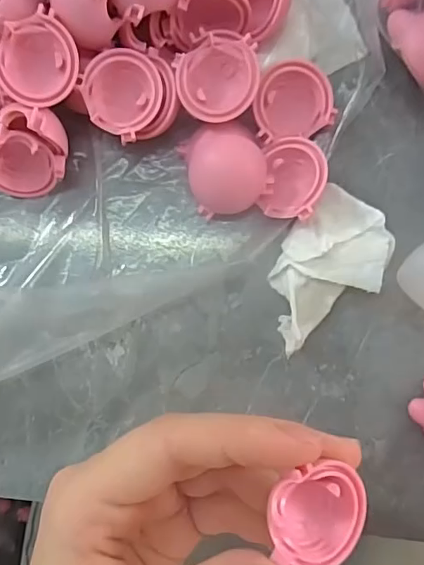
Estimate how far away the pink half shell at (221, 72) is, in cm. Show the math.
Edges: (217, 32), (217, 124)
True size ≈ 3.5 cm
Size in the image = 124 − 32 = 92 px
Focal length ≈ 500 px
Depth = focal length × true size ÷ size in the image = 500 × 3.5 ÷ 92 = 19.0 cm
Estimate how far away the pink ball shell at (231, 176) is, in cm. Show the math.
Edges: (227, 124), (227, 216)
True size ≈ 3.6 cm
Size in the image = 216 − 124 = 92 px
Depth = focal length × true size ÷ size in the image = 500 × 3.6 ÷ 92 = 19.6 cm
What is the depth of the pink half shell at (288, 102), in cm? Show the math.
Edges: (252, 107), (334, 107)
True size ≈ 3.1 cm
Size in the image = 334 − 252 = 82 px
Depth = focal length × true size ÷ size in the image = 500 × 3.1 ÷ 82 = 18.9 cm
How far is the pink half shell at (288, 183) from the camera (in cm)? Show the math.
Edges: (291, 137), (291, 219)
True size ≈ 3.1 cm
Size in the image = 219 − 137 = 82 px
Depth = focal length × true size ÷ size in the image = 500 × 3.1 ÷ 82 = 18.9 cm
